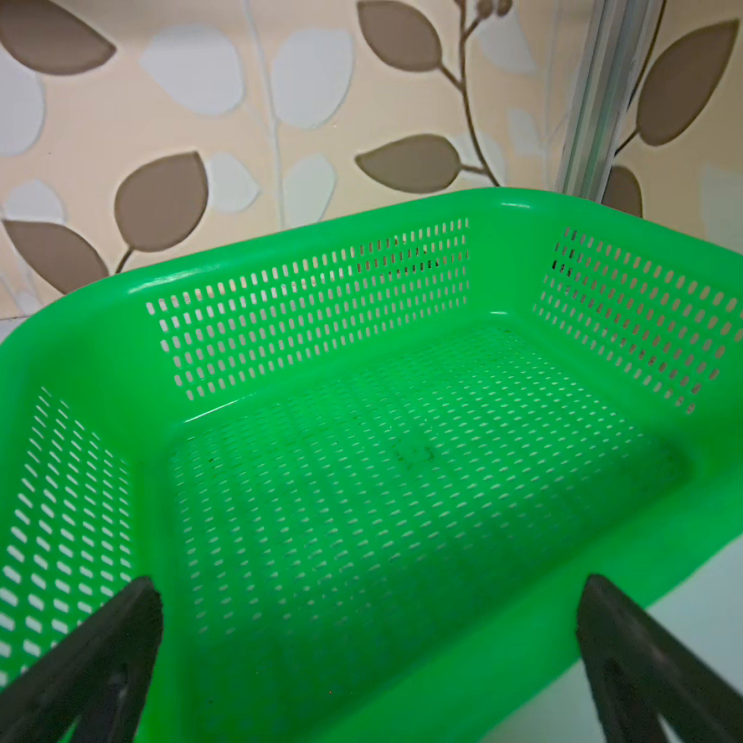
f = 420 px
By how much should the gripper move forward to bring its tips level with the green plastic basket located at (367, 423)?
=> Close to 17.4 cm.
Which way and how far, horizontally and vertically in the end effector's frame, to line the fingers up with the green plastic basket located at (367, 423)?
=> You'd move 0.2 cm right and 7.1 cm down.
